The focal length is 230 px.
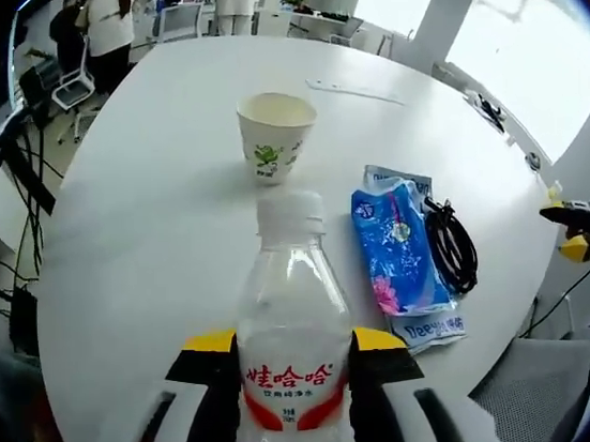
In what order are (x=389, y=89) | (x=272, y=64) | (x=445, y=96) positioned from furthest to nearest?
(x=445, y=96), (x=389, y=89), (x=272, y=64)

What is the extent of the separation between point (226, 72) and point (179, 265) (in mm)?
437

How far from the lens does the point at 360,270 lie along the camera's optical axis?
20.6 cm

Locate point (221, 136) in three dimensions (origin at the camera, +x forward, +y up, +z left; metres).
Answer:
(0.274, 0.113, 0.098)

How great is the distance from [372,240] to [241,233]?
0.121m

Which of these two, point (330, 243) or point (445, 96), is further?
point (445, 96)

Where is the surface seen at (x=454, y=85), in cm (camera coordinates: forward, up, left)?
(162.7, 147.8, -169.0)

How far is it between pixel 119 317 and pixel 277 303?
0.164 meters

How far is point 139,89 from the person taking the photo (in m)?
0.335

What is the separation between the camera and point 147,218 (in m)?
0.192

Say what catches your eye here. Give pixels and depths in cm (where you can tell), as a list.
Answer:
- paper cup (275,135): 18.2 cm
- blue tissue pack (401,249): 19.7 cm
- clear plastic water bottle (290,298)
- coiled black cable (451,246)
- white round table (149,223): 19.1 cm

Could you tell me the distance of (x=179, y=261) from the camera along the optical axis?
17.8 centimetres

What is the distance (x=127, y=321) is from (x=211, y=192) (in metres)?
0.152

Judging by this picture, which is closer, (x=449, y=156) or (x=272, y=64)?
(x=449, y=156)

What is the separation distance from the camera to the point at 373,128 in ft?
1.184

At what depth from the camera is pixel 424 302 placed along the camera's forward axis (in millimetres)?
161

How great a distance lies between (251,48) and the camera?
1.790ft

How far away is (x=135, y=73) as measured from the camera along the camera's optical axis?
390mm
